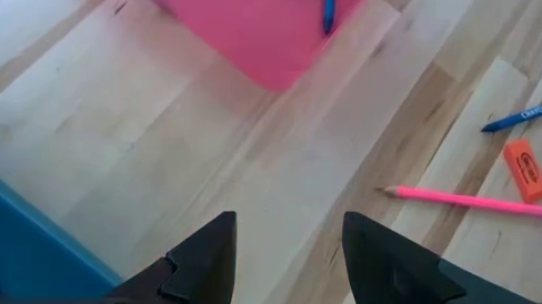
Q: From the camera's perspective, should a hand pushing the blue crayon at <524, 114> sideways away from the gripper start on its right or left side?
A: Left.
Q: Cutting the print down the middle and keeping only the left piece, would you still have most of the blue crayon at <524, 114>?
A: No.
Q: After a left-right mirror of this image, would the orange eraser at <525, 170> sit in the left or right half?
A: Left.
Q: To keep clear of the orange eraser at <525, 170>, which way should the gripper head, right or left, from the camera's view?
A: Left.
